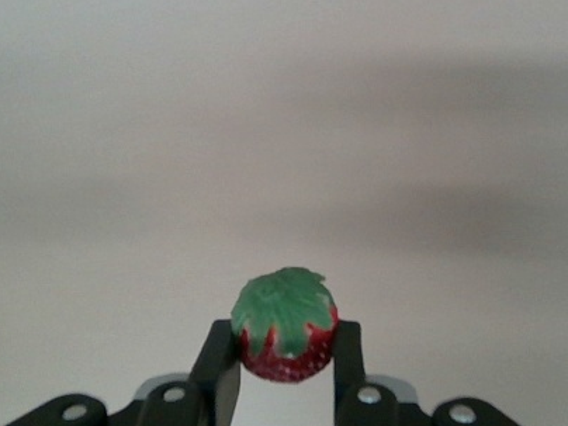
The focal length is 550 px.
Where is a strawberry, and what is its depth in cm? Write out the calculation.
Position in the image: (284, 317)
Edges: (285, 267), (285, 381)
Size in pixels = 381 - 267 = 114 px
True size ≈ 3.1 cm
Distance from the camera = focal length * true size / size in pixels = 550 * 3.1 / 114 = 15.0 cm
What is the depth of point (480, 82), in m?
0.306
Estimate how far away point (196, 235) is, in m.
0.344
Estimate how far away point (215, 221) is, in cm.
34.0
